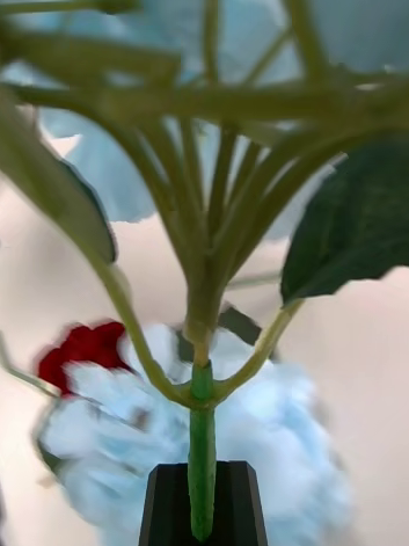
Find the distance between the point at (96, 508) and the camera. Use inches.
Approximately 8.9 inches
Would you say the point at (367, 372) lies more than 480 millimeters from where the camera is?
Nope
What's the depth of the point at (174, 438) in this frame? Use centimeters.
Approximately 22.6 centimeters
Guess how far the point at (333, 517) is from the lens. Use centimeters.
Approximately 25.7 centimeters
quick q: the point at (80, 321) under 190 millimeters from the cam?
Nope
